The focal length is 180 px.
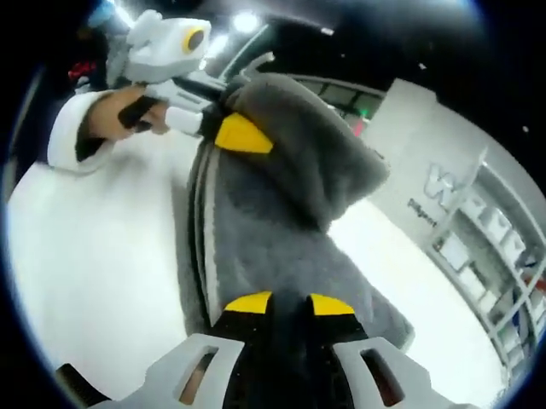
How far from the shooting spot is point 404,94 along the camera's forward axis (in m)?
1.797

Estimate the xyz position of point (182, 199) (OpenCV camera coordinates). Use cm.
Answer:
(-11.5, -1.3, 17.9)

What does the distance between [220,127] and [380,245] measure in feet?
1.328

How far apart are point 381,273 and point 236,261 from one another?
259 mm

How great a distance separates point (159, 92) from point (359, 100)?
399.9cm

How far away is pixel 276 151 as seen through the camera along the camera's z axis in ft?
0.476

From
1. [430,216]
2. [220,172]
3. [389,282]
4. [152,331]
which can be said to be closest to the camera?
[152,331]

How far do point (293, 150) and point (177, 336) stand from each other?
0.155m

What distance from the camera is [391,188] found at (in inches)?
87.53

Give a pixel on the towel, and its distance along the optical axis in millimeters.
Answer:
[281,230], 156 millimeters

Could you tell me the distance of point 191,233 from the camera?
0.145 metres

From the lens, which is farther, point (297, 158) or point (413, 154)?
point (413, 154)

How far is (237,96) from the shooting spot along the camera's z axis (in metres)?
0.131

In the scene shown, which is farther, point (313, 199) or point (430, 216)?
point (430, 216)

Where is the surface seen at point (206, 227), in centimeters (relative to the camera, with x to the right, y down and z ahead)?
(-5.9, 1.2, 12.5)

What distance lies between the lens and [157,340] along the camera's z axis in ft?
0.209

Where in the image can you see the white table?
(94, 256)

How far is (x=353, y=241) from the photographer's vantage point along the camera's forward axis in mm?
320

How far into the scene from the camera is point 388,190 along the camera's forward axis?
7.381 feet
